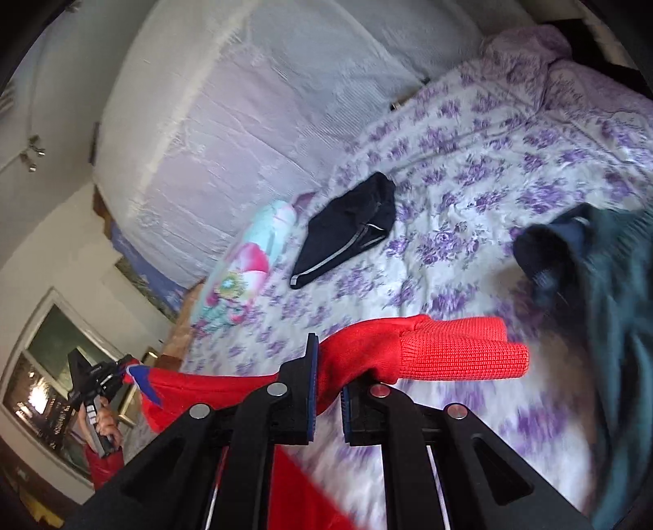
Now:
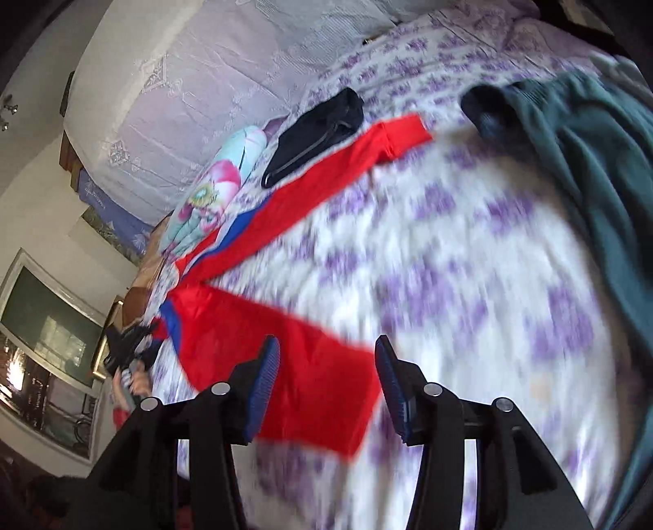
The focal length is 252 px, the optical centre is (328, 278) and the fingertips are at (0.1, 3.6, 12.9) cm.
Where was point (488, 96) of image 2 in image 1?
[549, 242]
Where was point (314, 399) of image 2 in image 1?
out of view
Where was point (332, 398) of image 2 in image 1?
out of view
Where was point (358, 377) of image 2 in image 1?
out of view
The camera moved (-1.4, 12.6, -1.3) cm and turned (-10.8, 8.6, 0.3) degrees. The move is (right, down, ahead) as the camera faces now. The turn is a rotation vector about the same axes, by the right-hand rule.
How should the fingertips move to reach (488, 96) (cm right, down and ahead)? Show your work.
Match in image 1: (549, 242)
Lens distortion: too large to triangulate
Estimated depth ≈ 15.9 cm
Right of the camera ≈ 15.7 cm
Down from the camera ≈ -17.8 cm
Offset = (right, down, depth) − fingertips = (15.7, -17.8, 15.9) − (0.1, 3.6, 12.9) = (15.6, -21.4, 3.0) cm
Between the fingers? no
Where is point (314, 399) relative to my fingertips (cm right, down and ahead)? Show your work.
Match in image 1: out of view, so can't triangulate
Estimated depth ≈ 15.8 cm
Right of the camera ≈ -0.9 cm
Down from the camera ≈ 8.3 cm
Offset = (right, down, depth) − fingertips = (-0.9, 8.3, 15.8) − (0.1, 3.6, 12.9) = (-1.0, 4.7, 2.9) cm
Between the fingers? no
